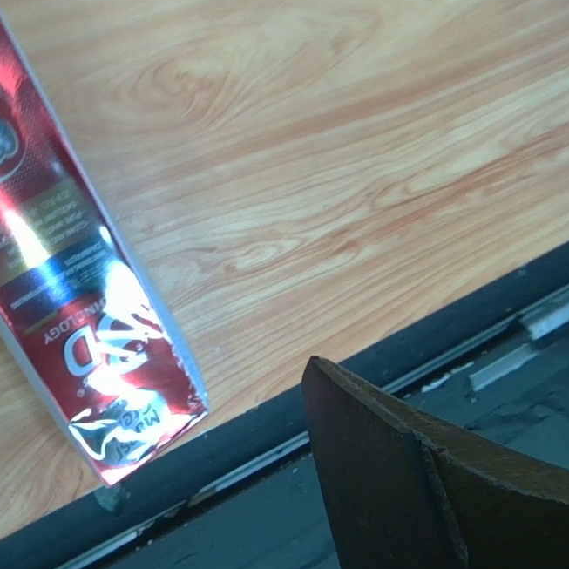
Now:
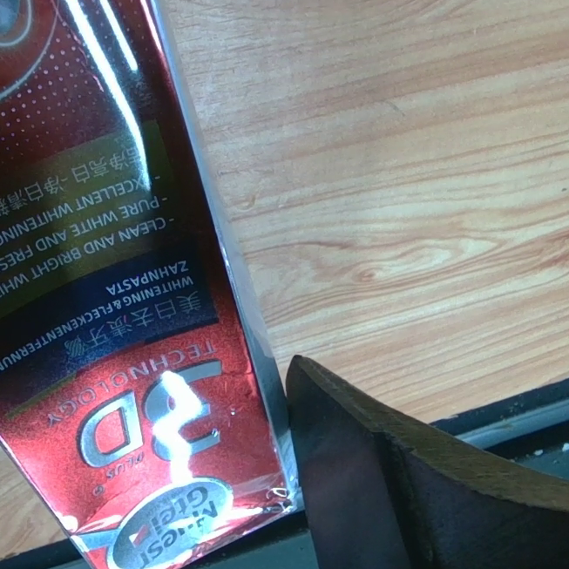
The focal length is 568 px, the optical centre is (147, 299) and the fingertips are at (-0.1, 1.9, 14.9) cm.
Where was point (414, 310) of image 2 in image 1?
[269, 288]
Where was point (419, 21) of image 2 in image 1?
[209, 131]
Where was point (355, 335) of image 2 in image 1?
[239, 308]
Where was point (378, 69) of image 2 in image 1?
[196, 155]
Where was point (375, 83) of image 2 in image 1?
[197, 161]
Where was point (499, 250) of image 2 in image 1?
[305, 245]
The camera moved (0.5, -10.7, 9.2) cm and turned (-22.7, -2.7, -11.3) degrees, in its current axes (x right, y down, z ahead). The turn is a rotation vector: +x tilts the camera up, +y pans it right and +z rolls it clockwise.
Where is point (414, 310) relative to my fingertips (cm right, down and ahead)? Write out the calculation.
Same point in image 1: (269, 288)
Lens distortion: small
Without the rotation = (269, 288) rotated by (22.7, 2.7, 11.3) degrees = (332, 79)
Parallax in y = 79 − 310 = -231 px
Pixels from centre = 79 − 299 = -220 px
Depth = (focal length × move down − pixels from centre × move ahead) / parallax = (568 × (-10.7) − (-220) × 9.2) / (-231) = (-6077.6 − (-2024)) / (-231) = -4053.6 / (-231) = 17.5 cm
Right of the camera = (x − centre x) × depth / focal length = (414 − 147) × 17.5 / 568 = 8.2 cm
Down from the camera = (y − centre y) × depth / focal length = (310 − 299) × 17.5 / 568 = 0.3 cm
Offset = (right, down, depth) − fingertips = (8.2, 0.3, 17.5) − (-0.1, 1.9, 14.9) = (8.3, -1.6, 2.6) cm
Between the fingers? no
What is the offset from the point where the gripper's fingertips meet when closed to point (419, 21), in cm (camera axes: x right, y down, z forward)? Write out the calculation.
Same point in image 1: (209, 131)
Lens distortion: small
Without the rotation = (209, 131) rotated by (22.7, 2.7, 11.3) degrees = (319, -141)
Parallax in y = -141 − 21 = -162 px
Pixels from centre = -141 − 299 = -440 px
Depth = (focal length × move down − pixels from centre × move ahead) / parallax = (568 × (-10.7) − (-440) × 9.2) / (-162) = (-6077.6 − (-4048)) / (-162) = -2029.6 / (-162) = 12.5 cm
Right of the camera = (x − centre x) × depth / focal length = (419 − 147) × 12.5 / 568 = 6.0 cm
Down from the camera = (y − centre y) × depth / focal length = (21 − 299) × 12.5 / 568 = -6.1 cm
Offset = (right, down, depth) − fingertips = (6.0, -6.1, 12.5) − (-0.1, 1.9, 14.9) = (6.1, -8.0, -2.4) cm
Between the fingers? no
